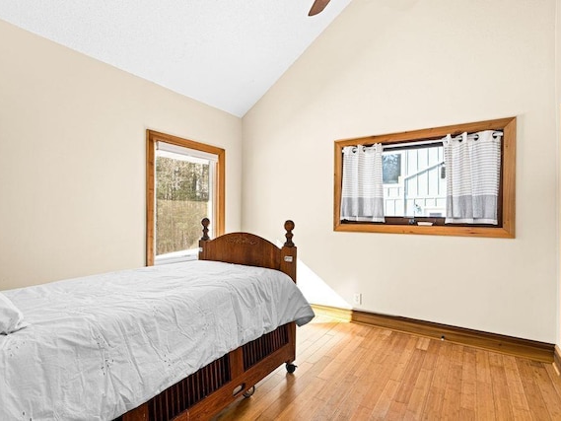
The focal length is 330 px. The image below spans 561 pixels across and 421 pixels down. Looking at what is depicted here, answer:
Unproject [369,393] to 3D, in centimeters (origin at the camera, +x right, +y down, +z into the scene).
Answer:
(59, 123, 222)

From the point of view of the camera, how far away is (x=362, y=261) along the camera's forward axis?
11.8ft

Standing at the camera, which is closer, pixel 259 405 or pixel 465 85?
pixel 259 405

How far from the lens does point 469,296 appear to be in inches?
120

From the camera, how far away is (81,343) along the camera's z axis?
119 centimetres

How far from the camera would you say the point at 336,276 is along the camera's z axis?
12.3ft

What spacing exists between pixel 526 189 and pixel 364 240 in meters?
1.49

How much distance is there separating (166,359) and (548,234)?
9.89 feet

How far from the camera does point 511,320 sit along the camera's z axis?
2.87m

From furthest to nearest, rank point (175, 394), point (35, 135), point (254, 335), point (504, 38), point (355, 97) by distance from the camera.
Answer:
point (355, 97) > point (504, 38) > point (35, 135) > point (254, 335) > point (175, 394)

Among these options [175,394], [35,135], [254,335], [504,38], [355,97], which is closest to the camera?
[175,394]

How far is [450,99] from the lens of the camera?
3131 millimetres

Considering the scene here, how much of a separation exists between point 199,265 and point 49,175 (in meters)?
1.33

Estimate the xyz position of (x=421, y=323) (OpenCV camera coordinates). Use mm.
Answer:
(1383, 1113, 3256)

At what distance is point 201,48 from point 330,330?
3.10 meters

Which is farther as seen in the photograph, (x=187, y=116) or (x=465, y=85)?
(x=187, y=116)

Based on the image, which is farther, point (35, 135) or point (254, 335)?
point (35, 135)

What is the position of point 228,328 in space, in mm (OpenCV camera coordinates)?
(-286, 647, 1809)

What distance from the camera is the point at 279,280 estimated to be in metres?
2.28

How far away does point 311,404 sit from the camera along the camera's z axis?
81.9 inches

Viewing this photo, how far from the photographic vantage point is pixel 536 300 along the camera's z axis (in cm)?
278

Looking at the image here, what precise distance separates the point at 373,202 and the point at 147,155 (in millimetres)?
2360

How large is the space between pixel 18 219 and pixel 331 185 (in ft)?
9.40
